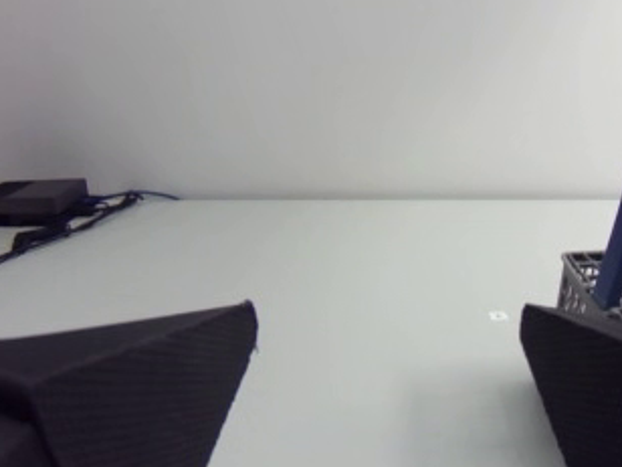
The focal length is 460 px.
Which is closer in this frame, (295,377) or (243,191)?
(295,377)

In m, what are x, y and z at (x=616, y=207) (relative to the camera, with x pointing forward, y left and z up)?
(0.693, -0.548, 0.041)

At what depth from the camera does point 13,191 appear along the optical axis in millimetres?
753

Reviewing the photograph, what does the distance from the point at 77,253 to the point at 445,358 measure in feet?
1.756

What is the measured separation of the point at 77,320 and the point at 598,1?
92.4cm

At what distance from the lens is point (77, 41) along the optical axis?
74.9cm

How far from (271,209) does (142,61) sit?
36.2 centimetres

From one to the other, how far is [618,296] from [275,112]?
0.649 m

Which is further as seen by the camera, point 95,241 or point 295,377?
point 95,241

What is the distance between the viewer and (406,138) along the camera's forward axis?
75.6 centimetres

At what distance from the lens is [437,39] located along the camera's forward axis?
68.4cm

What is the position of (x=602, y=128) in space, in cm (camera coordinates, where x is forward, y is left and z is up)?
(70.0, -53.0, 19.0)

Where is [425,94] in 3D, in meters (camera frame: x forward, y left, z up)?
(0.723, -0.187, 0.233)

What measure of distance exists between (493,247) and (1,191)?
89.1cm

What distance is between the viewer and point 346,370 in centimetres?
38.0

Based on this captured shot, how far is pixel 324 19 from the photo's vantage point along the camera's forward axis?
2.276ft

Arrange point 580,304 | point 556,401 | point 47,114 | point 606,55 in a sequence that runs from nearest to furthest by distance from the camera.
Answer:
point 556,401 → point 580,304 → point 606,55 → point 47,114

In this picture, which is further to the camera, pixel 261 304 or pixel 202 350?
pixel 261 304

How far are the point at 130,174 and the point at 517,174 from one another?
731 mm

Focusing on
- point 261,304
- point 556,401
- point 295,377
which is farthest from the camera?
point 261,304

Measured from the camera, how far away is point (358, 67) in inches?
28.31

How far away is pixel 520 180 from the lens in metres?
0.760

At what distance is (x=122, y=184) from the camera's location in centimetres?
85.3
